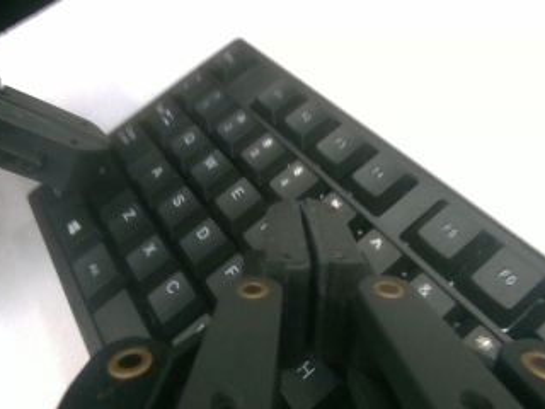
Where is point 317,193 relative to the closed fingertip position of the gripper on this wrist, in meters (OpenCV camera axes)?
(0.009, -0.010, 0.018)

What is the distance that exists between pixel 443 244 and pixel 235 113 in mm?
95

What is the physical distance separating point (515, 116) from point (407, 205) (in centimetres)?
7.3

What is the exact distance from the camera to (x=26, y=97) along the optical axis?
0.459ft

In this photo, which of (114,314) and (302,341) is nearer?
(302,341)

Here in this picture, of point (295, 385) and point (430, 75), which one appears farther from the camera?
point (430, 75)

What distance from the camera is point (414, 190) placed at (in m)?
0.123

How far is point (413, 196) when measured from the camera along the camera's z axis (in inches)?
4.80

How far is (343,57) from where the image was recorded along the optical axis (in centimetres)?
19.0

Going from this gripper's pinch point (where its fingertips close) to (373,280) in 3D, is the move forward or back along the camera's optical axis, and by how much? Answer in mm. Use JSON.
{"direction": "back", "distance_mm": 41}

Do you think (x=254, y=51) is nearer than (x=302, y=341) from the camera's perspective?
No

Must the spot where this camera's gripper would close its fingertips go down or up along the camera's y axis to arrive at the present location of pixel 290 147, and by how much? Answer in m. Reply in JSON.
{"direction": "up", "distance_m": 0.029}

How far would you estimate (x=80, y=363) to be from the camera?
0.139m

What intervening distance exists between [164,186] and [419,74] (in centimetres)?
12.7

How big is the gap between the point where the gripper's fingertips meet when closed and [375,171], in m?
0.036

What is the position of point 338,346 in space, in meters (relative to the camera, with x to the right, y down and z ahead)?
(0.014, 0.030, 0.079)

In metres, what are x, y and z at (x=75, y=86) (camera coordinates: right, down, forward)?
(-0.122, -0.074, 0.227)

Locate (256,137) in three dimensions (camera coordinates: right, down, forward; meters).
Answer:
(-0.006, -0.027, 0.148)

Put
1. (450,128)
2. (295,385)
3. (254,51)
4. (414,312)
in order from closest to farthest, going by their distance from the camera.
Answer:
(414,312) → (295,385) → (450,128) → (254,51)

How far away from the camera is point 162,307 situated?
0.399 ft

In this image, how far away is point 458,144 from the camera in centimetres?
15.1

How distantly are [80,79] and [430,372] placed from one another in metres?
0.251

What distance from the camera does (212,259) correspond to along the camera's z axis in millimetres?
126

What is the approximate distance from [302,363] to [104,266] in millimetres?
82

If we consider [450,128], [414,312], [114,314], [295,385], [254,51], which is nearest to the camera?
[414,312]

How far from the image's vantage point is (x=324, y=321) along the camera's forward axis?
7.7 cm

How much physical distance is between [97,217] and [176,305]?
0.193ft
